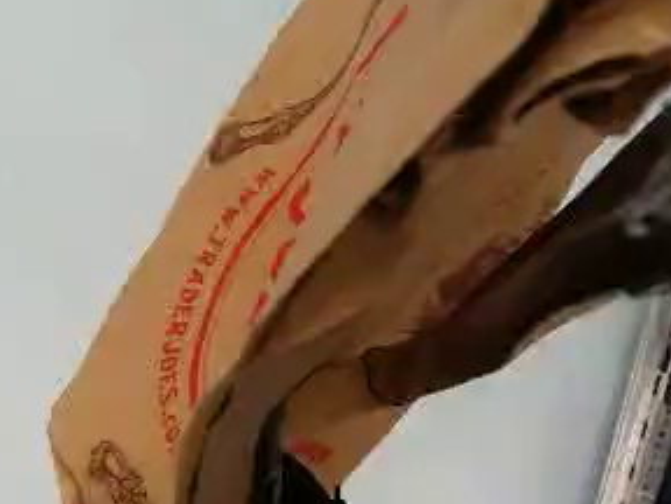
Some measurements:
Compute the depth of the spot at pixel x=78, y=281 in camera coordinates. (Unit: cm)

79.7 cm

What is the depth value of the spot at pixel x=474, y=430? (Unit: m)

0.717 m

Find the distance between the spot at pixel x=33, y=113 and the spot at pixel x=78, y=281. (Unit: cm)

24.2 cm

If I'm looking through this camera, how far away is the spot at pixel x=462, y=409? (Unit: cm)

72.1 cm

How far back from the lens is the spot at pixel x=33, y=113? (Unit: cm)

81.0 cm

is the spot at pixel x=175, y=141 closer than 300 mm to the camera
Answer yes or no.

no

